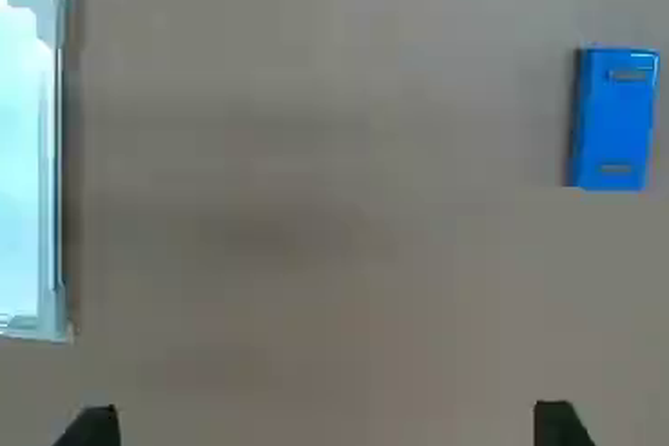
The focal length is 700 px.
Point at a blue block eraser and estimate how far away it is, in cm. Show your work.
Pixel: (613, 77)
Edges: (607, 189), (619, 48)
Apparent span = √((619 - 607)² + (189 - 48)²) = 142 px
Real span ≈ 10.7 cm
Depth = focal length · real span / apparent span = 700 · 10.7 / 142 = 52.7 cm
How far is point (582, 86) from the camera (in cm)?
53.8
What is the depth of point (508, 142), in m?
0.569
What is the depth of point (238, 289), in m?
0.598
